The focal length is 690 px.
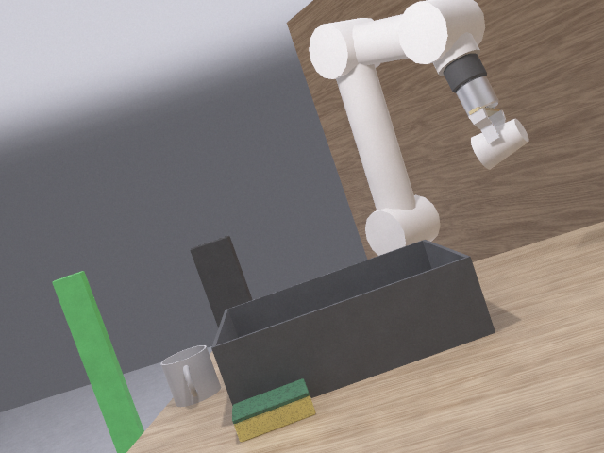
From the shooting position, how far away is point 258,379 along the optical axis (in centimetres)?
100.4

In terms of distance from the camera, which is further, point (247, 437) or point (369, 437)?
point (247, 437)

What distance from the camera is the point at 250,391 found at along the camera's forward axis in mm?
1005

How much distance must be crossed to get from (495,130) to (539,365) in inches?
18.39

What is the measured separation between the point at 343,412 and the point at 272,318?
408 millimetres

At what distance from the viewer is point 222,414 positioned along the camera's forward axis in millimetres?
1080

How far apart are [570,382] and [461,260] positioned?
11.05 inches

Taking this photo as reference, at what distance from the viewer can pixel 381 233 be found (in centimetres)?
140.1

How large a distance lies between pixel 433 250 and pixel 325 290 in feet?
0.714

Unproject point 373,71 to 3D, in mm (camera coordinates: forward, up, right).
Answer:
(1373, 309, 142)

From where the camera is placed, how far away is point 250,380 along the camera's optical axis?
3.294 feet

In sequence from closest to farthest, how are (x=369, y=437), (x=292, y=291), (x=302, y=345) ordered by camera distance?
(x=369, y=437) → (x=302, y=345) → (x=292, y=291)

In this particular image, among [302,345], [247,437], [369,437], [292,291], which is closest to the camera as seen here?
[369,437]

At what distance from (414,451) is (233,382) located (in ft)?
1.152

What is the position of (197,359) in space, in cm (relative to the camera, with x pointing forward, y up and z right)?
(119.7, -23.0, -18.1)

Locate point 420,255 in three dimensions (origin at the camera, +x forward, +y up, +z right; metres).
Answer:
(1.301, -0.054, 0.224)

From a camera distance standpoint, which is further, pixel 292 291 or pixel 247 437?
pixel 292 291

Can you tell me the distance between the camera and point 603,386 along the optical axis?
727mm

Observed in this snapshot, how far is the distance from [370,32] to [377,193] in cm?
31.6

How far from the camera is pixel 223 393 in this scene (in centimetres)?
119.8

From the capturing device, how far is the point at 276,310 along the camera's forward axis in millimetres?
1296

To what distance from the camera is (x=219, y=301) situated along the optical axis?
2.485 meters

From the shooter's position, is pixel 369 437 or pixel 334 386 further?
pixel 334 386
